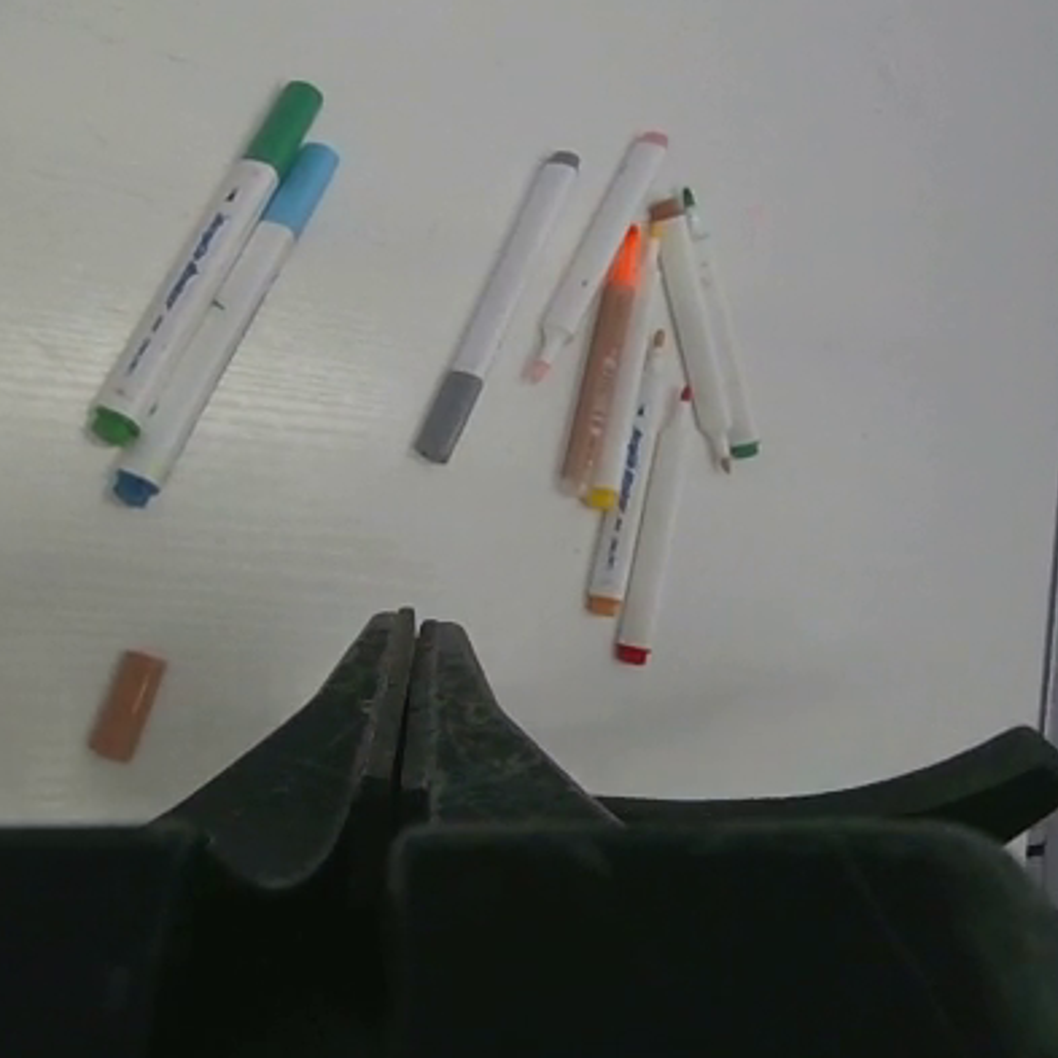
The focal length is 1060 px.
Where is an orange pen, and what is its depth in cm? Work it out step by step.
Pixel: (623, 275)
Edges: (571, 493), (636, 227)
Span in pixels = √((636 − 571)² + (493 − 227)²) = 274 px
True span ≈ 10.5 cm
Depth = focal length × true span ÷ span in pixels = 1060 × 10.5 ÷ 274 = 40.6 cm
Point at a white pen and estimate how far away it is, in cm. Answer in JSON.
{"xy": [628, 187], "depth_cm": 39.3}
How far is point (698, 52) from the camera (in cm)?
41.9
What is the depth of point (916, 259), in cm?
51.4
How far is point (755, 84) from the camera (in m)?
0.44
